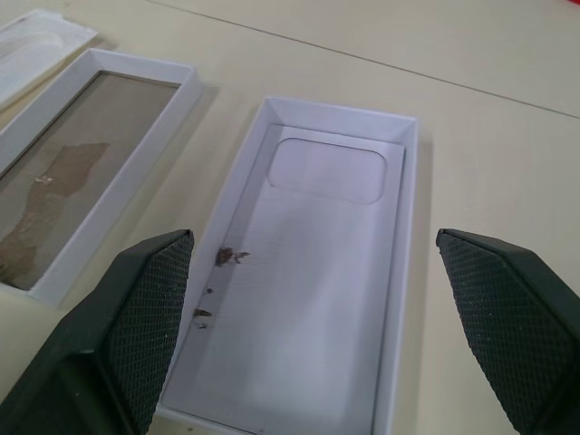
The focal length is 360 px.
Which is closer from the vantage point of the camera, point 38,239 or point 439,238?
point 439,238

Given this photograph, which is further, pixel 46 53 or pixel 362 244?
pixel 46 53

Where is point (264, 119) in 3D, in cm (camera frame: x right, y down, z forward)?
(-1.5, -7.1, 25.9)

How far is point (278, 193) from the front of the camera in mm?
231

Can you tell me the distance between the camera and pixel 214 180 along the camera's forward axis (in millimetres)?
240

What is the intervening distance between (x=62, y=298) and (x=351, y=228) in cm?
16.7

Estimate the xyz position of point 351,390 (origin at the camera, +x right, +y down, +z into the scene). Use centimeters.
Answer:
(3.1, 8.1, 16.6)

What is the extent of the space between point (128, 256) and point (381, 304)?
0.142m

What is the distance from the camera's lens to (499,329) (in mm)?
74

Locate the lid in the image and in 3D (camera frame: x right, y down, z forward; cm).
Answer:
(316, 273), at (1.7, 3.1, 19.9)

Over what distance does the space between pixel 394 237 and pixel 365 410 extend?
92 millimetres

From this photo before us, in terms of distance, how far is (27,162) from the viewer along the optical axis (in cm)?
25.5

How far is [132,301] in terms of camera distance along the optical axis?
0.217ft

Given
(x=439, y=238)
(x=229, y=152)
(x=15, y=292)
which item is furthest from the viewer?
(x=229, y=152)

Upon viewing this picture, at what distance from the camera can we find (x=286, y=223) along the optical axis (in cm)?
21.8

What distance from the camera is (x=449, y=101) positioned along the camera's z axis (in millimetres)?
270

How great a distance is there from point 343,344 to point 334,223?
2.81 inches

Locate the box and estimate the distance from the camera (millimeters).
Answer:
(82,191), 239 millimeters

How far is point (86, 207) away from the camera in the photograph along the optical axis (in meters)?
0.231
